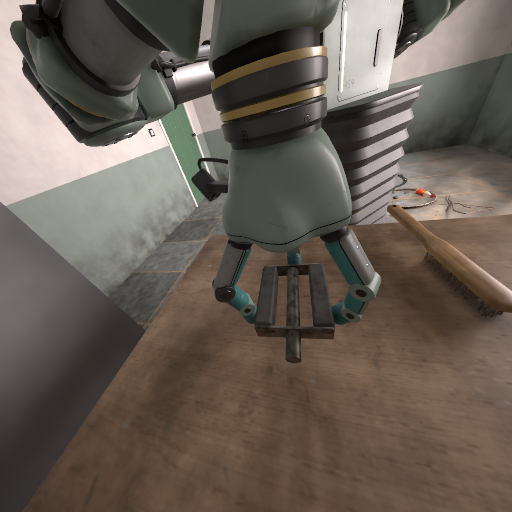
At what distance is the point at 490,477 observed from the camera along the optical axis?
0.15 meters

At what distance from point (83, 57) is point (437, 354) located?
1.411 feet

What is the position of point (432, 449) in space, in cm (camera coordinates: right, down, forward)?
(15.8, 17.3, 16.4)

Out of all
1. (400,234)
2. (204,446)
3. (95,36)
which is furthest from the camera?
(400,234)

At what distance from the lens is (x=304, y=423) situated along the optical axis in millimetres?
195

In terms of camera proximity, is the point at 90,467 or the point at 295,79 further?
the point at 90,467

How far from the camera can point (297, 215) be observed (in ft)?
0.33

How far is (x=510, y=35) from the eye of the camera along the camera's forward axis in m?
2.23

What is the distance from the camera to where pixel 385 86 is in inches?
20.36

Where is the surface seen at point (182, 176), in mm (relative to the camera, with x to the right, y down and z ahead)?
(-1202, -1300, 3006)

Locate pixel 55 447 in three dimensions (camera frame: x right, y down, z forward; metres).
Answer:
(-0.515, 0.492, 0.473)

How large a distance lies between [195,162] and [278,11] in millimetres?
3841

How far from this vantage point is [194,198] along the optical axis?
10.755 ft

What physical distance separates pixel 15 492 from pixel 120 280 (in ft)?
6.09

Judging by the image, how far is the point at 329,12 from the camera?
0.07 metres

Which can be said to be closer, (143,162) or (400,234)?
(400,234)

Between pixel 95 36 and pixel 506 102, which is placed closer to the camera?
pixel 95 36

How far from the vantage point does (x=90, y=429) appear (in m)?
0.23

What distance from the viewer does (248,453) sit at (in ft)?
0.61

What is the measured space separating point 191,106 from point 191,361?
427.5cm

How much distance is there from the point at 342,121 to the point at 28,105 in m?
2.28

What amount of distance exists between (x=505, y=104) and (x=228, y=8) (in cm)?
433.6

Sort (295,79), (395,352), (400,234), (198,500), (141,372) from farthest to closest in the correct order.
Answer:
(400,234) → (141,372) → (395,352) → (198,500) → (295,79)
